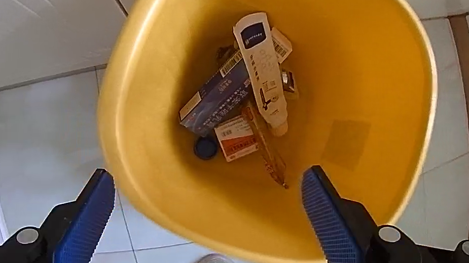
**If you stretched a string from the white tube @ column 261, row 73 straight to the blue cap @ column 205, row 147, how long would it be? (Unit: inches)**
approx. 4.7 inches

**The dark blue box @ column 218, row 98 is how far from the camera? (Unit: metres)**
approx. 0.354 metres

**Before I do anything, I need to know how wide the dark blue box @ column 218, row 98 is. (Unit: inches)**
approx. 1.9 inches

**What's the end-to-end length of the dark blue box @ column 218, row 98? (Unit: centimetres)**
approx. 10.3 centimetres

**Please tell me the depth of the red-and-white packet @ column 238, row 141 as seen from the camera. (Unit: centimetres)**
approx. 38.1 centimetres

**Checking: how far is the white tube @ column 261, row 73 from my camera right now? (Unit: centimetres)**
approx. 34.0 centimetres

